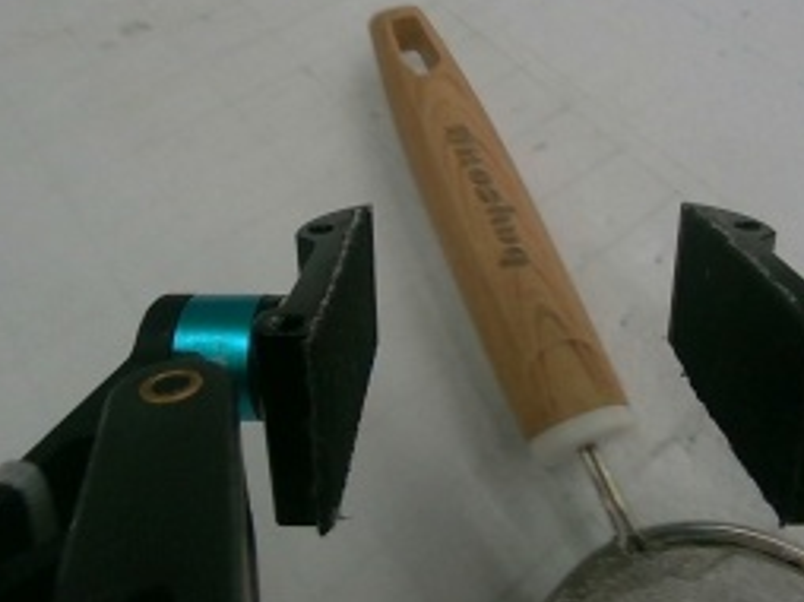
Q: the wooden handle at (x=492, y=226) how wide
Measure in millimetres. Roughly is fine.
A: 21
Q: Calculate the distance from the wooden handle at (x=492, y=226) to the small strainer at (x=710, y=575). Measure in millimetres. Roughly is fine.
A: 73
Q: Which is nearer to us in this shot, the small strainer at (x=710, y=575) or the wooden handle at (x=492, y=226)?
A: small strainer
